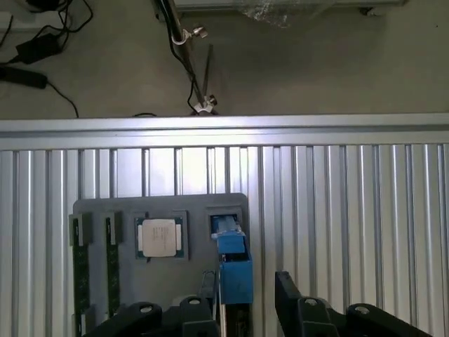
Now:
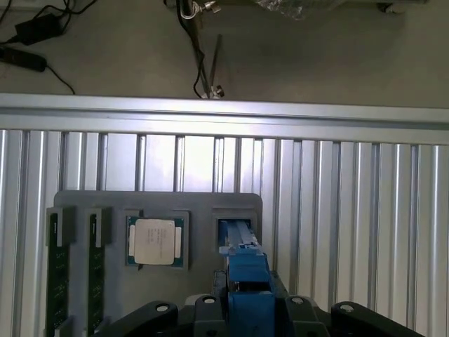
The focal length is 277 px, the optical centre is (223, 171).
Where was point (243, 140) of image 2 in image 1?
[230, 148]
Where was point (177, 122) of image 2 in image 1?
[174, 137]
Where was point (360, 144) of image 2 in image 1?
[330, 147]
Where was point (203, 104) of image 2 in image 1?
[195, 121]
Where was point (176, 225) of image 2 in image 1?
[176, 223]
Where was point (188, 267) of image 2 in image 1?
[188, 258]
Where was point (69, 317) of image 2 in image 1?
[91, 305]
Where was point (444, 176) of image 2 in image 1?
[401, 171]
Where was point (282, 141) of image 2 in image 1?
[264, 148]
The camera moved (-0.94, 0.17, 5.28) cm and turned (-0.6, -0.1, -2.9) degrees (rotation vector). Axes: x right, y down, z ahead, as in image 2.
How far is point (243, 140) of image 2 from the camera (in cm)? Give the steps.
In image 1: (230, 148)
Lens distortion: small
Without the rotation = (230, 148) rotated by (0.6, 0.1, 2.9) degrees = (232, 145)
Parallax in x = 232 − 243 = -11 px
Pixels from centre = 232 − 223 = 9 px
Depth = (focal length × move right − pixels from centre × move ahead) ÷ parallax = (277 × (-0.94) − 9 × 5.28) ÷ (-11) = (-260.38 − 47.52) ÷ (-11) = -307.9 ÷ (-11) = 28.0 cm
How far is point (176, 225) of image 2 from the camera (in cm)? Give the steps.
In image 1: (176, 223)
Lens distortion: small
Without the rotation = (176, 223) rotated by (0.6, 0.1, 2.9) degrees = (174, 218)
Parallax in y = 218 − 225 = -7 px, too small to triangulate
Depth ≈ 25.8 cm
